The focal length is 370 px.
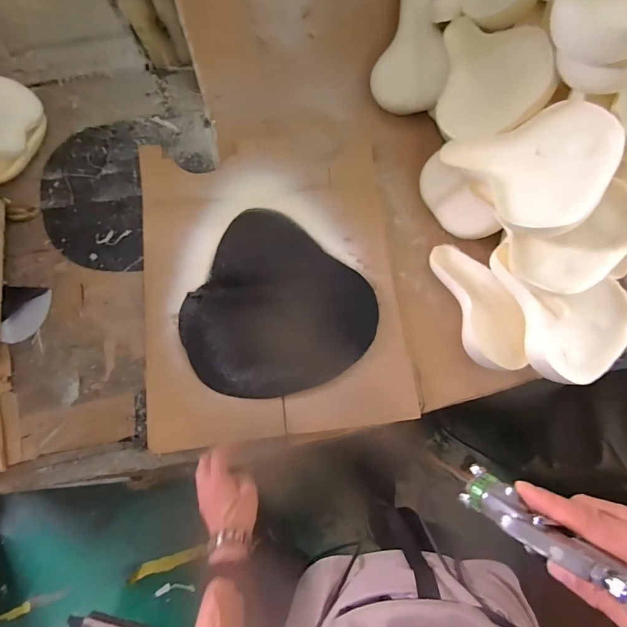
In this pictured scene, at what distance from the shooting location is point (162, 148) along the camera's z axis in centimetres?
78.2

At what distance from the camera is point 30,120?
0.746 m

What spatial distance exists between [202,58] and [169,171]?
0.231 m

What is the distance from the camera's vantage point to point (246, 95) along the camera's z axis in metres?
0.796

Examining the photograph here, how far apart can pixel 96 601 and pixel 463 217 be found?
172.7cm

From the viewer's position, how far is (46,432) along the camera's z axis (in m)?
0.674

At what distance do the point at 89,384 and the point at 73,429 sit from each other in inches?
3.20

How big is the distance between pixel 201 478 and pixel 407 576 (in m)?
0.307

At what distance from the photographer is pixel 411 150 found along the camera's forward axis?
0.792 m

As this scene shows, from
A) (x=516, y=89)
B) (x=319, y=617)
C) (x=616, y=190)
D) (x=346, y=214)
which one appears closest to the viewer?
(x=319, y=617)

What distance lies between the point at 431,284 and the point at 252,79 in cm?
58.2

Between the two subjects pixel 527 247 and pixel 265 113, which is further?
pixel 265 113

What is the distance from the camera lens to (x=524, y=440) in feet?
4.069

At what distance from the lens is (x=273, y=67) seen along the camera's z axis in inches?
30.72

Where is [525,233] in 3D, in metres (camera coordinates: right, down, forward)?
(0.335, -0.128, 0.566)

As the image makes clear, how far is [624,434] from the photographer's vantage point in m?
0.902

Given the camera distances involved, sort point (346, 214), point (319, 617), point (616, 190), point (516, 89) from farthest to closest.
point (346, 214) → point (516, 89) → point (616, 190) → point (319, 617)

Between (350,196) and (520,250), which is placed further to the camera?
(350,196)

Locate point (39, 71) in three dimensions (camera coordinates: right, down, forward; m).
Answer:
(-0.607, -0.541, 0.819)

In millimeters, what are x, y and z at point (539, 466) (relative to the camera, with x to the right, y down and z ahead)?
(746, 501, 1202)

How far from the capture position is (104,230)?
747 millimetres

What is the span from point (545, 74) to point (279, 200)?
0.502 m

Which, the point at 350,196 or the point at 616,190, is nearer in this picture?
the point at 616,190
